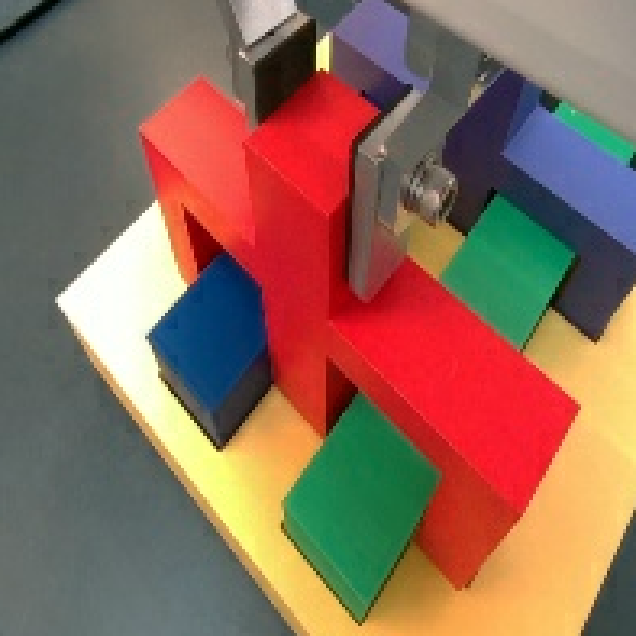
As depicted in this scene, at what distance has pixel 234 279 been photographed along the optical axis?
7.92 inches

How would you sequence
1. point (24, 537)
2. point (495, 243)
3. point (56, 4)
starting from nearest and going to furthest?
point (495, 243) → point (24, 537) → point (56, 4)

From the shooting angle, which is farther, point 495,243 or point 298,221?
point 495,243

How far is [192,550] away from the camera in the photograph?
23.8 centimetres

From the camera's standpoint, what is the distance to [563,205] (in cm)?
20.2

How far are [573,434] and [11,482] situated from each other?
26.5 cm

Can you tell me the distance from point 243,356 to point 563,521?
13.0 cm

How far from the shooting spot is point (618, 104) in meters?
0.064

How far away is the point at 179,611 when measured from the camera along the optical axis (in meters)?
0.227

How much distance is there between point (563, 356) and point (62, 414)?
0.248m

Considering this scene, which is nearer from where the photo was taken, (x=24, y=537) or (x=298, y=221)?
(x=298, y=221)

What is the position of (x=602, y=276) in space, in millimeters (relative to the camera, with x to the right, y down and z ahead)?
(114, -13, 205)

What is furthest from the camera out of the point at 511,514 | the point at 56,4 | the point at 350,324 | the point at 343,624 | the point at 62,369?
the point at 56,4

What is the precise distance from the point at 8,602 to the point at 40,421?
0.068 meters

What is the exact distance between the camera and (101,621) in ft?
0.737

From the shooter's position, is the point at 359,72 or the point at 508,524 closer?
the point at 508,524

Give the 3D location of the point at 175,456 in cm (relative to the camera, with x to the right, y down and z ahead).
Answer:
(-5.7, 4.2, 20.0)

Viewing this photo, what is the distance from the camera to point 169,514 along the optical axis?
0.801ft

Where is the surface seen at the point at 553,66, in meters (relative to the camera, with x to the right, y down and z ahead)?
(0.031, -0.025, 0.067)

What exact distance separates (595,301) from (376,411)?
0.105 m

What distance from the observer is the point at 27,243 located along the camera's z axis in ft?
1.005

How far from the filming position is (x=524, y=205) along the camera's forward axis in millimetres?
215

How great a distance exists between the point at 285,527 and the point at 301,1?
33.1 cm
